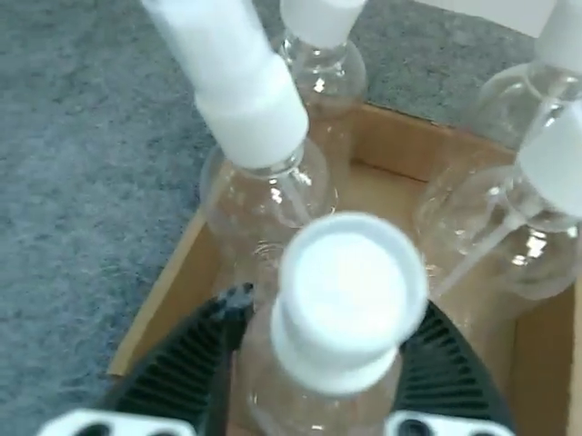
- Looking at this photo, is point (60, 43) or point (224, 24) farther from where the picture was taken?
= point (60, 43)
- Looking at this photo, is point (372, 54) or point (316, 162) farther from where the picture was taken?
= point (372, 54)
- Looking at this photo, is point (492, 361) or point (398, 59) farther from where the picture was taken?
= point (398, 59)
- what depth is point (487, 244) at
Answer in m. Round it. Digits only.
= 0.12
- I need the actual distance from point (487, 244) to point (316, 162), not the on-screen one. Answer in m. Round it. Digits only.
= 0.05
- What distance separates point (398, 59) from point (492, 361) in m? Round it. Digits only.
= 0.20
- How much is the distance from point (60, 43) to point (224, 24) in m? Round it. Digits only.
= 0.26
